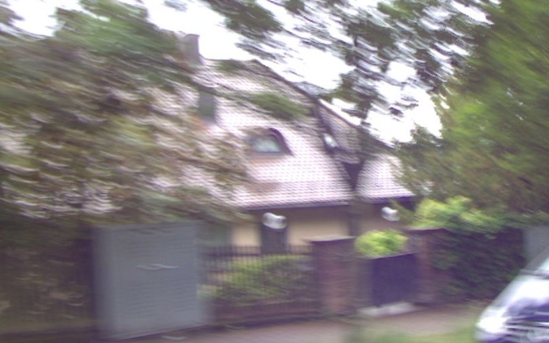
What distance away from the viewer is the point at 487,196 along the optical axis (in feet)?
47.6

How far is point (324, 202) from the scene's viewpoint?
18357mm

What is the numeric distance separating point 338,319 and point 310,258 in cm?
106

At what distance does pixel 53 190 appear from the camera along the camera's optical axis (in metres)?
9.07

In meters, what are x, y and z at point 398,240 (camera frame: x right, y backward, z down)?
(2.78, -14.66, 1.47)

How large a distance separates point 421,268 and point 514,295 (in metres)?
6.03

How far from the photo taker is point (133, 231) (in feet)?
30.8

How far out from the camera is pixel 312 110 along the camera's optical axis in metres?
7.28

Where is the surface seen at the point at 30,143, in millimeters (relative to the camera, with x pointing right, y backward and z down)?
(-3098, -8962, -331)

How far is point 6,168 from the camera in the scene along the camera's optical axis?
33.6 feet

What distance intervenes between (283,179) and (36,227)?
416 inches

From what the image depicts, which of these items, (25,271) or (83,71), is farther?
(25,271)

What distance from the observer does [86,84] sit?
281 inches

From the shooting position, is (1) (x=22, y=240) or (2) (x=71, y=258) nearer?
(2) (x=71, y=258)

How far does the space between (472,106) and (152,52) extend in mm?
6751

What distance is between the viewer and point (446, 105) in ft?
56.6

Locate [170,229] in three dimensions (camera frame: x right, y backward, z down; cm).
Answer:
(-146, -966, 80)

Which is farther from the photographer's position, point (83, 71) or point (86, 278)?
point (86, 278)

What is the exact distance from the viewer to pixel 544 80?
391 inches

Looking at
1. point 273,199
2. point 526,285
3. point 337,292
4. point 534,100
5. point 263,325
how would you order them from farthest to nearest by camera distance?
1. point 273,199
2. point 337,292
3. point 263,325
4. point 534,100
5. point 526,285

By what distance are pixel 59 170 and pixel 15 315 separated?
2631 mm

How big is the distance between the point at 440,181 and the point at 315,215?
12.0 feet

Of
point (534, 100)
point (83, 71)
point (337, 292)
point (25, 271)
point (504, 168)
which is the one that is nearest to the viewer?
point (83, 71)
